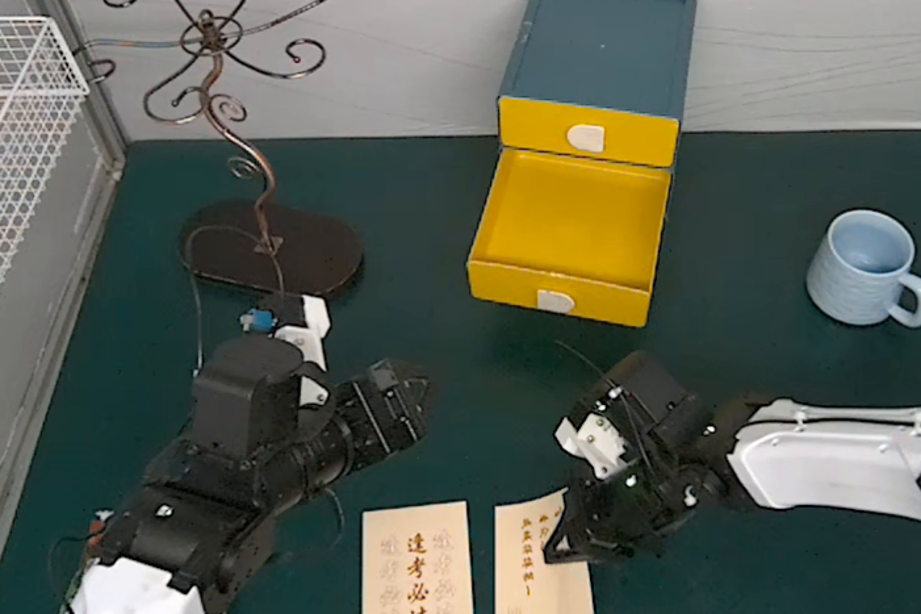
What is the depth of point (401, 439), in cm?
70.8
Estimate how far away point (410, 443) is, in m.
0.709
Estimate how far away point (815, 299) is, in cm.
107.4
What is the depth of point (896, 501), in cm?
56.5
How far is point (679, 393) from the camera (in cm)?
75.9
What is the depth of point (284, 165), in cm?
100.6
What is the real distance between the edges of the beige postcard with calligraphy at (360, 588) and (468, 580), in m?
0.098
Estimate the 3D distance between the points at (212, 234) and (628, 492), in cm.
59.7
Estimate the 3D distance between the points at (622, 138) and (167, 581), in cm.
60.2
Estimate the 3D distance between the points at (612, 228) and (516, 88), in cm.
18.5
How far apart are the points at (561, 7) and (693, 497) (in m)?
0.582
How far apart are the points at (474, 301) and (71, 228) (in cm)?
54.2
